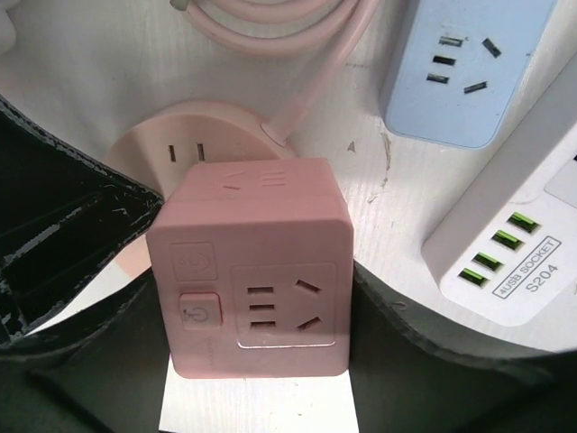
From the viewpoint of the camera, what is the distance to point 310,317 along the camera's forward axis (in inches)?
4.67

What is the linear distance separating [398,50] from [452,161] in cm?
6.3

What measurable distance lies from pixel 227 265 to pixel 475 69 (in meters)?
0.113

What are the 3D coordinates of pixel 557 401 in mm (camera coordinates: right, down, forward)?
(31, 21, 47)

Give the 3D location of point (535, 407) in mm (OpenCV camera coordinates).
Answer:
(31, 24, 50)

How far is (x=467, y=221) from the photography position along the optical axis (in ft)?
0.591

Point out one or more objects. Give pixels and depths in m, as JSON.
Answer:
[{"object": "pink plastic cube plug", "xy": [268, 216], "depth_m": 0.110}, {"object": "light blue plastic power strip", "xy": [466, 63], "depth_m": 0.143}]

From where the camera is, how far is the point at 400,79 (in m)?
0.147

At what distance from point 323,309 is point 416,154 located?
0.102 metres

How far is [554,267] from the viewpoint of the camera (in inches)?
6.80

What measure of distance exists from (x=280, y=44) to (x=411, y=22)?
54mm

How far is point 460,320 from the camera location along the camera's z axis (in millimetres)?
225

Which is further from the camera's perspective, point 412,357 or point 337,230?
point 337,230

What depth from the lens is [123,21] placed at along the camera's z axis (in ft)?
0.551

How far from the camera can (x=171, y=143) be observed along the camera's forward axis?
0.161 metres

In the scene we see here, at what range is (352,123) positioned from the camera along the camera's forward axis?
0.596 feet

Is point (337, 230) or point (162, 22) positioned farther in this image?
point (162, 22)

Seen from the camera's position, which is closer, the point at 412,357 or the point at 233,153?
the point at 412,357
